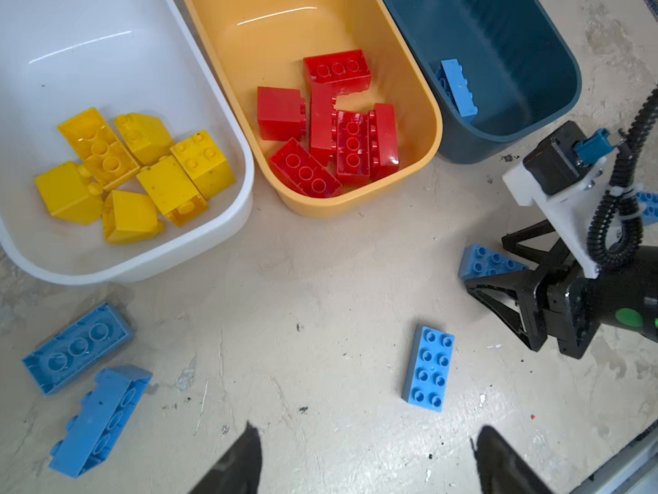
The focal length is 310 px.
**In your own frame, how far and which ways do you need to move to touch the teal tub at x=516, y=47 in inches?**
6.9 in to the right, 5.6 in up, 14.9 in forward

**What's the left-right and up-down distance between where the gripper is pointing and the white tub at x=90, y=57 in inches?**
10.2 in to the left, 4.8 in up

**What is the depth gap between the gripper fingertips and the white tub at x=90, y=57, along the approach direction only in inches?**
10.6 in

**What's the remaining forward stroke to the yellow-orange tub at x=280, y=42 in inches?**
12.5 in

